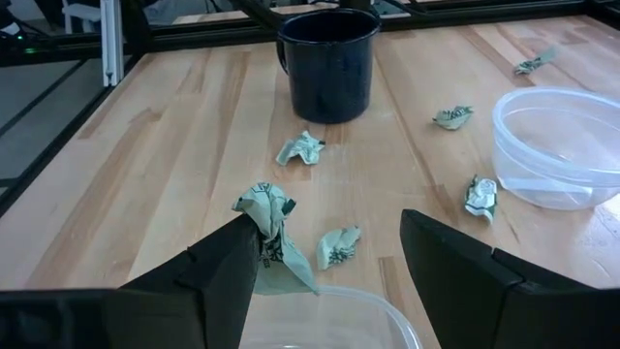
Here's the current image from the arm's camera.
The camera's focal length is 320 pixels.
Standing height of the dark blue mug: 9 cm.
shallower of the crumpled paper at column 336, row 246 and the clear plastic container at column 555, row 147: The crumpled paper.
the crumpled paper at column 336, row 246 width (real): 2 cm.
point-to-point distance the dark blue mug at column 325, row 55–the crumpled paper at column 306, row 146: 8 cm.
